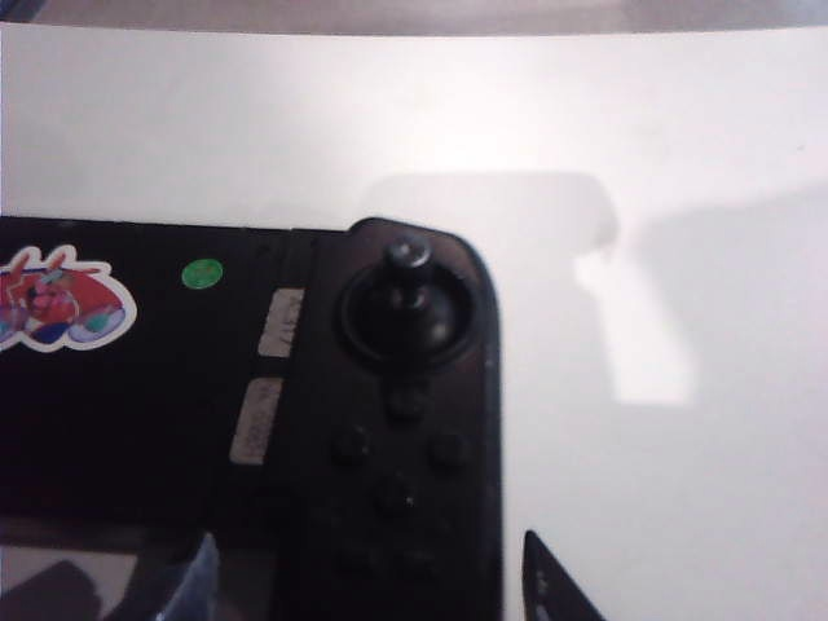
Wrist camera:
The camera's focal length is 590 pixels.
How far into the scene is the reddish sticker, counting from the camera (inches)?
~5.6 inches

In the wrist camera image, what side-to-side and up-down translation aligns the tool tip with the reddish sticker (inches)?
3.1 inches to the left, 0.4 inches up

